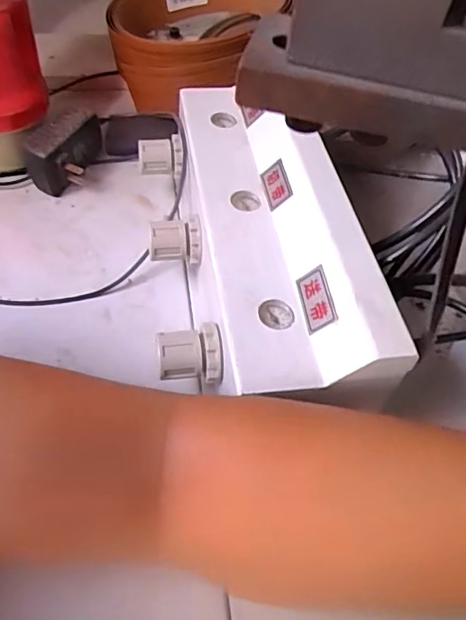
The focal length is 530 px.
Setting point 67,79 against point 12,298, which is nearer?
point 12,298

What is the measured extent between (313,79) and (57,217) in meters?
0.377

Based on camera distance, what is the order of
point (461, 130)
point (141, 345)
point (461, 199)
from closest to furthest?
point (461, 130) < point (461, 199) < point (141, 345)

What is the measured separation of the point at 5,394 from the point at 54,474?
4.3 centimetres

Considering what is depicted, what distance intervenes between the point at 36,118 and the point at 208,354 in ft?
0.909

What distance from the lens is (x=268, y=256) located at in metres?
0.344

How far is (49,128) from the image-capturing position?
45.1cm

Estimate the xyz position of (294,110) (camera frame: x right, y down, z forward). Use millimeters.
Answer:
(16, -54, 141)

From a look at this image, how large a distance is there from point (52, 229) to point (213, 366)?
0.222 m

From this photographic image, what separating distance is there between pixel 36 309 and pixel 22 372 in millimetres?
150

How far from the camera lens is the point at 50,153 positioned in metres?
0.441

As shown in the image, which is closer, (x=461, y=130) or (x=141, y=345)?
(x=461, y=130)

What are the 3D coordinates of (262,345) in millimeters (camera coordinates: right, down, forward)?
(17, 20, 308)

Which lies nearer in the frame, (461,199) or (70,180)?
(461,199)

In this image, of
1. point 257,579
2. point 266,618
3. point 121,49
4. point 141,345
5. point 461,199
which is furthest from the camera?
point 121,49

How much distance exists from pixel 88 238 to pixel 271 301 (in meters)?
0.203

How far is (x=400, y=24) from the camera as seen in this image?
0.123 meters

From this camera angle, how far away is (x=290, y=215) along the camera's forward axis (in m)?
0.361

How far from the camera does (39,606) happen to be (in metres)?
0.283

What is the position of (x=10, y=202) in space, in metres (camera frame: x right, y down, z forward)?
(-0.202, -0.098, 0.471)

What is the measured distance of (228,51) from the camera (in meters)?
0.494

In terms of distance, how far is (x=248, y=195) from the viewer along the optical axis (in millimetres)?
382

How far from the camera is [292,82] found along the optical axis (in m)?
0.136
